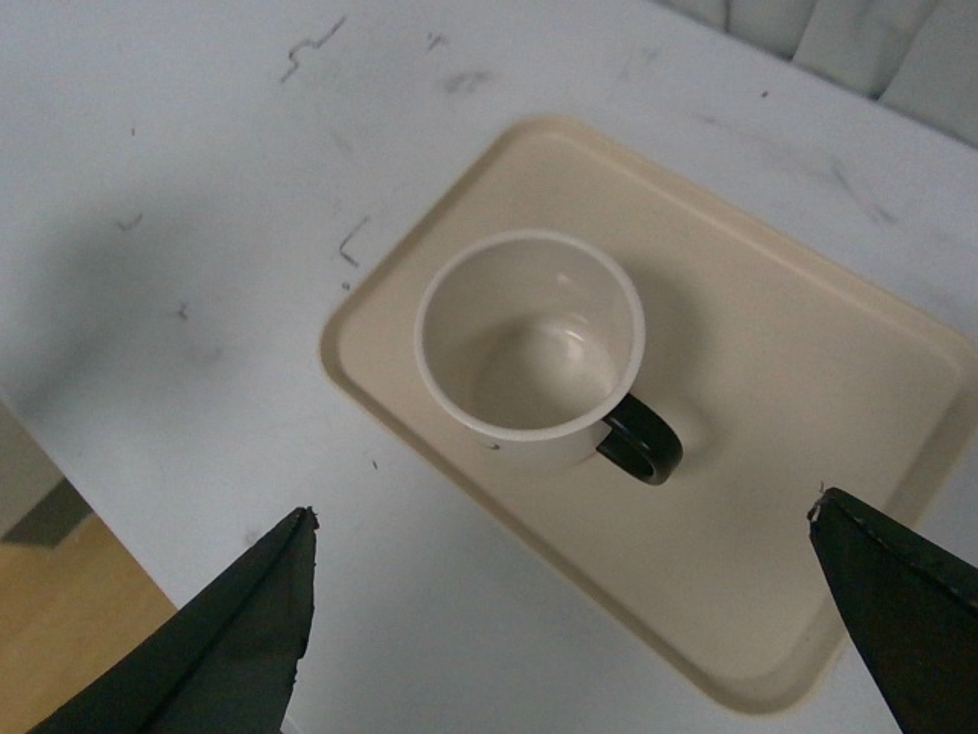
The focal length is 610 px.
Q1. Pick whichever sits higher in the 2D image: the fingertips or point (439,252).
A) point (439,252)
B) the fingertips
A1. A

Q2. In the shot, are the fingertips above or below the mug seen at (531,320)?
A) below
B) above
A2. A

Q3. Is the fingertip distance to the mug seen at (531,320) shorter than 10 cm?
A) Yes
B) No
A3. B

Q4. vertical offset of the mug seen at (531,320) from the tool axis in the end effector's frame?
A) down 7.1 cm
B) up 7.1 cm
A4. A

